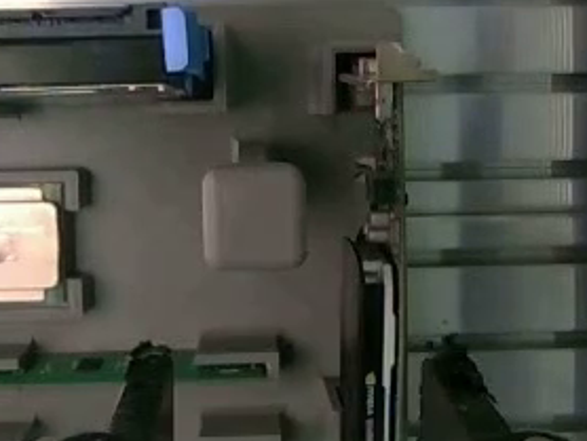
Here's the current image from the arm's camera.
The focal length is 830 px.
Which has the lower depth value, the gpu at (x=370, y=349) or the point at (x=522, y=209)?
the gpu at (x=370, y=349)
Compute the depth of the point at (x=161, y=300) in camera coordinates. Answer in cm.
37.6 cm
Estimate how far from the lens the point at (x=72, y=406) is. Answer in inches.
14.9 in
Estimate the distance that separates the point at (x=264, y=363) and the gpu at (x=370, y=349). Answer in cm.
6.6 cm
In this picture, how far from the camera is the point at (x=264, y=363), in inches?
14.1 in
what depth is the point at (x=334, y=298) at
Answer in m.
0.381 m
